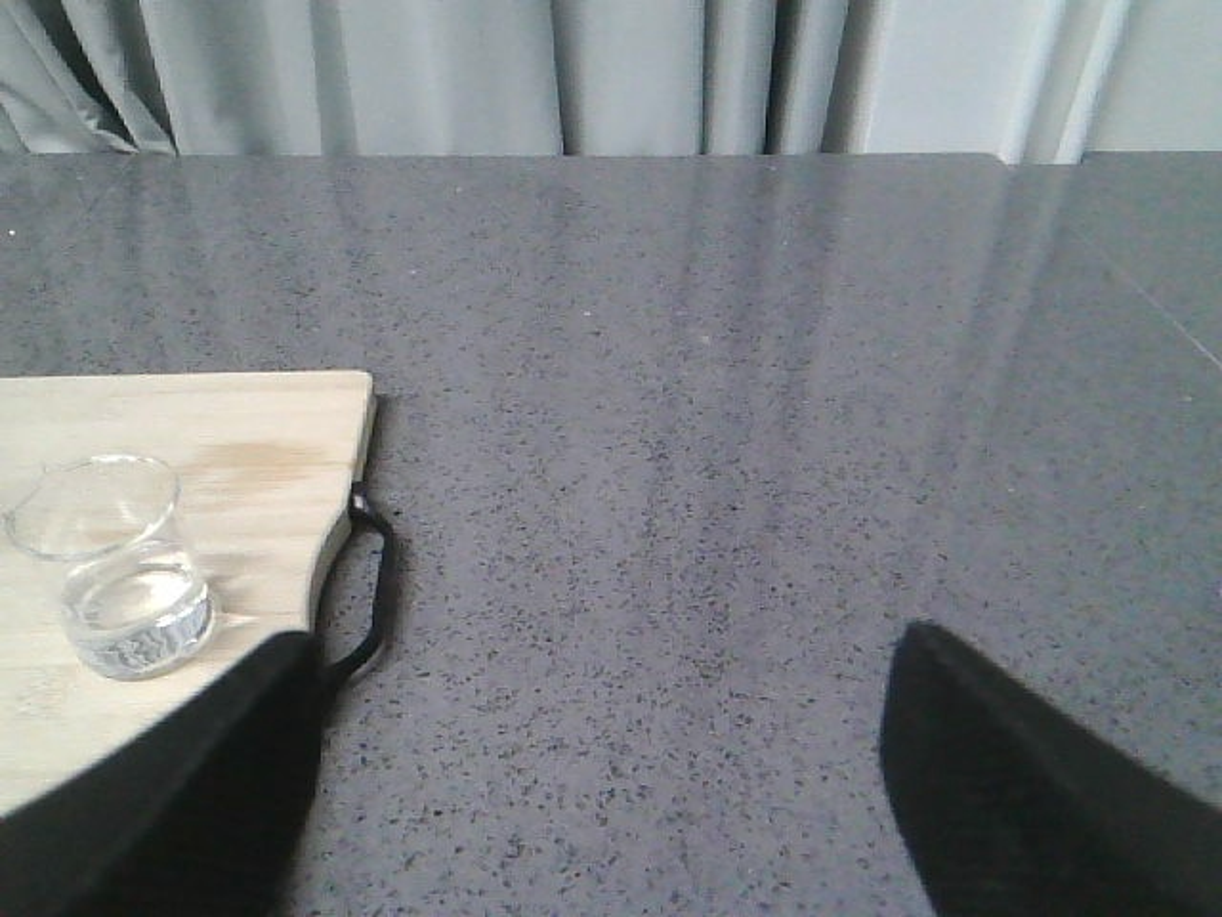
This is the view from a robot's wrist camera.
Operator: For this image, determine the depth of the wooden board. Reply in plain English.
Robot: Along the camera's viewing axis, the wooden board is 40.3 cm out.
